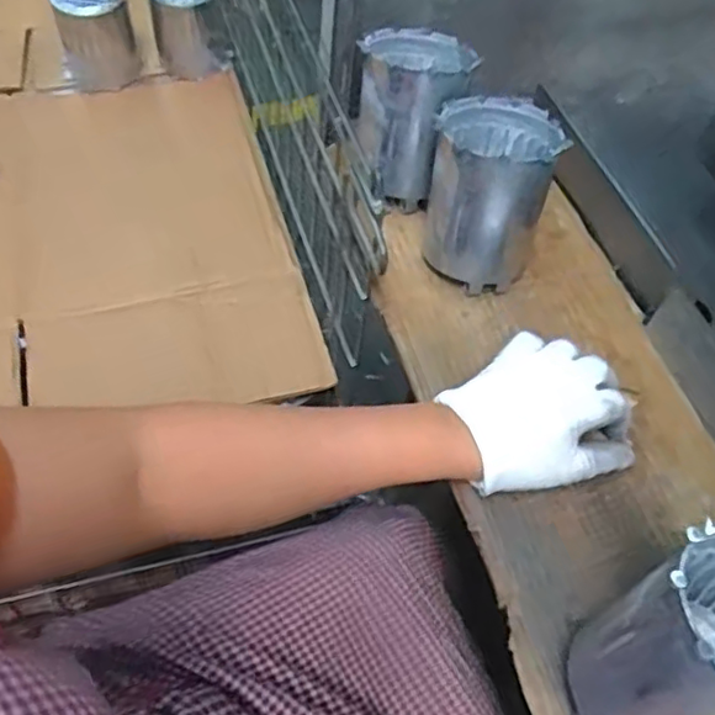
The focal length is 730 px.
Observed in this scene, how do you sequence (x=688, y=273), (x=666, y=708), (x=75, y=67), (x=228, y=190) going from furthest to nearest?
(x=228, y=190) > (x=75, y=67) > (x=688, y=273) > (x=666, y=708)

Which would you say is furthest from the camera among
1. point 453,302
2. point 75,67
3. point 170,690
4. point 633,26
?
point 75,67

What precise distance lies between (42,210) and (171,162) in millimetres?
200

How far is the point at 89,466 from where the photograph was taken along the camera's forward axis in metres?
0.38

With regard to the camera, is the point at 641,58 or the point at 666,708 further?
the point at 641,58

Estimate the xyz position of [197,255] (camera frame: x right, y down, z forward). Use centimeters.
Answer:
(-24.5, -15.6, 111.3)

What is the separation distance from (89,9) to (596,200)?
63.1 cm

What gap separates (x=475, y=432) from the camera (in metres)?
0.49

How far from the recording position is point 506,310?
0.59m

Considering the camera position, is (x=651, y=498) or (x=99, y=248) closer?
(x=651, y=498)

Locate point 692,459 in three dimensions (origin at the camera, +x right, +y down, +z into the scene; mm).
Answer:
(239, 73, 519)

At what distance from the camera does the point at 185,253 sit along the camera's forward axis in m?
1.10

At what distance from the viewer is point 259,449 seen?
42.7 centimetres

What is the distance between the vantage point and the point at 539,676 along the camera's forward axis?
1.419 ft

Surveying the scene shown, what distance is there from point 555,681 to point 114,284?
89.3 cm

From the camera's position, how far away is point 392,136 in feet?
1.97

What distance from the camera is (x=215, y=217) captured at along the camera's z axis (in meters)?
1.07

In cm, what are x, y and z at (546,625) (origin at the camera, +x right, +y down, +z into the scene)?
(11.6, 16.5, 44.7)

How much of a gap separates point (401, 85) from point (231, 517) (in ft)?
1.16

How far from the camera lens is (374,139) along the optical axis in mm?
612

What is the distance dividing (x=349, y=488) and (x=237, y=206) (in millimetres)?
706

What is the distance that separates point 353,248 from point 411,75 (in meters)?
0.15

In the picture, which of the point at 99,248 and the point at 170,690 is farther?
the point at 99,248
